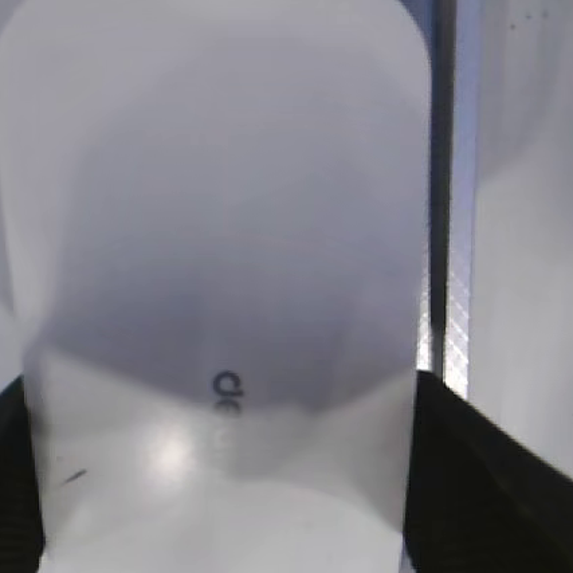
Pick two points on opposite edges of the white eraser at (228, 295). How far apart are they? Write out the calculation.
Real size ≈ 6.0 cm
Opposite edges: (14, 295), (422, 295)
Size in the image = 422 - 14 = 408 px
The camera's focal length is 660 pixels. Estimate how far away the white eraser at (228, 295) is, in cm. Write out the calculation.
Depth = focal length × real size / size in the image = 660 × 6.0 / 408 = 9.7 cm
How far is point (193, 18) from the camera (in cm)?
8.8
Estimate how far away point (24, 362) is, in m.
0.099
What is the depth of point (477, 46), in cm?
12.3
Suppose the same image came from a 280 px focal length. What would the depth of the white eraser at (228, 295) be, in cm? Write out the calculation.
Depth = focal length × real size / size in the image = 280 × 6.0 / 408 = 4.1 cm
